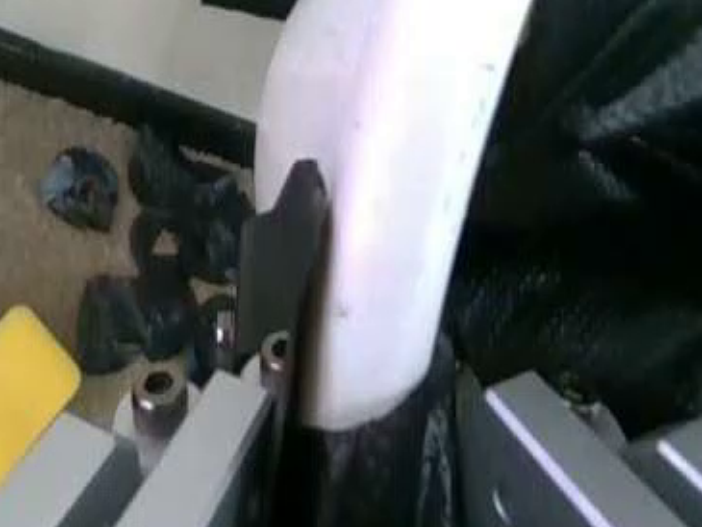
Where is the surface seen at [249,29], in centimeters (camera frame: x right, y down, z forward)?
(-7.6, -13.1, 45.3)

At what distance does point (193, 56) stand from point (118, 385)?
20.8cm

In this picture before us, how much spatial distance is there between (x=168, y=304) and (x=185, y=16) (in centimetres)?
18.8

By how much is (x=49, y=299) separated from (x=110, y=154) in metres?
0.112

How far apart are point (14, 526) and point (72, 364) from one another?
428 millimetres

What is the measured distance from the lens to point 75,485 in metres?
0.070

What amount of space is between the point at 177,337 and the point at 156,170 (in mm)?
115

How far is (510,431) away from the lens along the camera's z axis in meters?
0.084

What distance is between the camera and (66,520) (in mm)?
66

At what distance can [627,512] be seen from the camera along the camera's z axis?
0.236ft

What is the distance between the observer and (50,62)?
47.4cm

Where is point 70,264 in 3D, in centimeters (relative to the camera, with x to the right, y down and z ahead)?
(-23.0, 0.1, 48.7)

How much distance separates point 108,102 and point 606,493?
0.515 meters

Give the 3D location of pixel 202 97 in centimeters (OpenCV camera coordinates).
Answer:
(-12.9, -10.8, 52.4)

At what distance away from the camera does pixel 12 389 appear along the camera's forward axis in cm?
42.3

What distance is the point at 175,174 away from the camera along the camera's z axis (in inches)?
21.74

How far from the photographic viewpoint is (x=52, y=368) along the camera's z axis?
1.451ft

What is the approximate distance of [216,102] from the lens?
1.733ft
